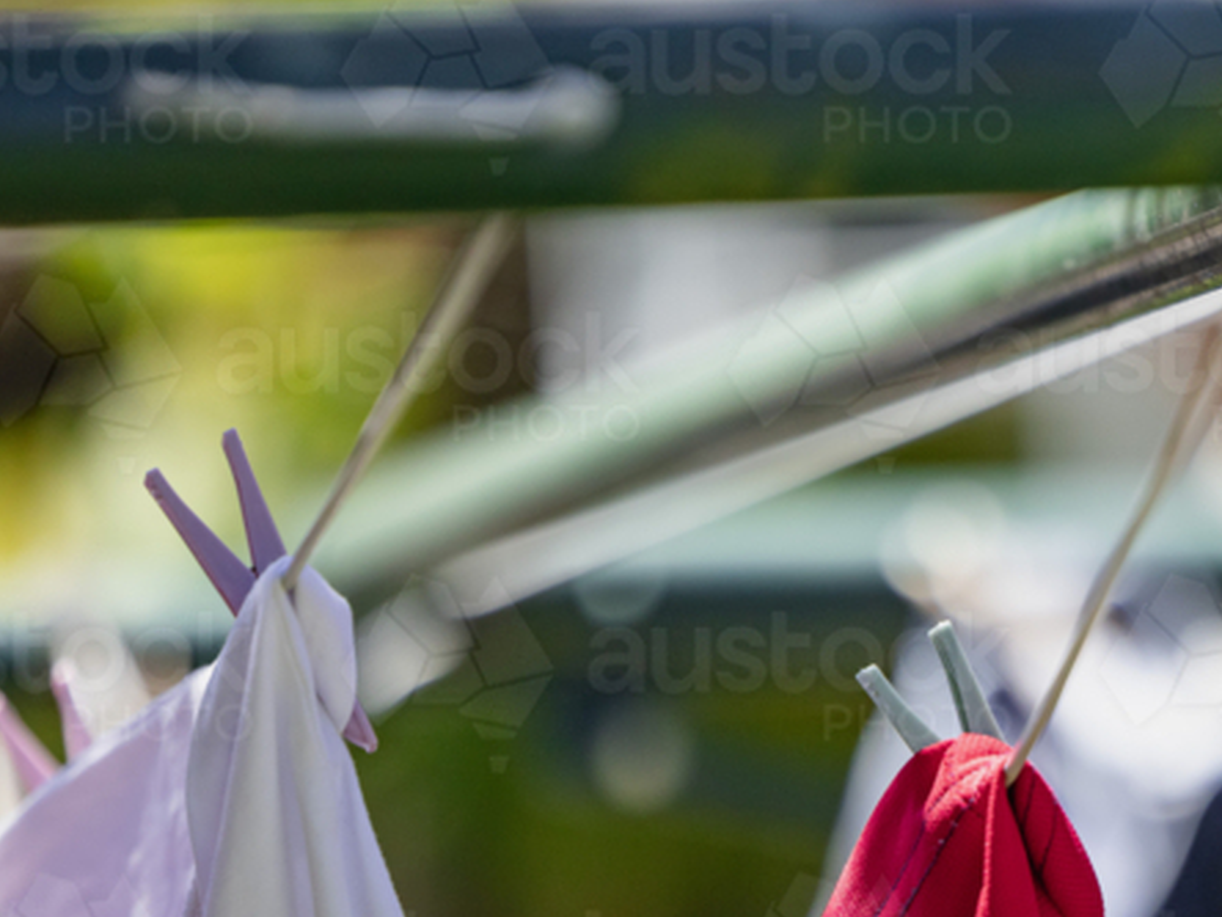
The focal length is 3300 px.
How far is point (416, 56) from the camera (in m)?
0.620
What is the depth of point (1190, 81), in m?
0.626
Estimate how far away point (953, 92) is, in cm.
62.2
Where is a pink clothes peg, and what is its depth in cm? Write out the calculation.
Location: (224, 554)
Edge pixels: (155, 469), (372, 753)
Span in the image = sqrt((372 - 155)^2 + (753 - 469)^2) = 357 px
Actual span ≈ 7.7 cm
Distance from the camera = focal length * actual span / span in the image = 3300 * 7.7 / 357 = 71.2 cm
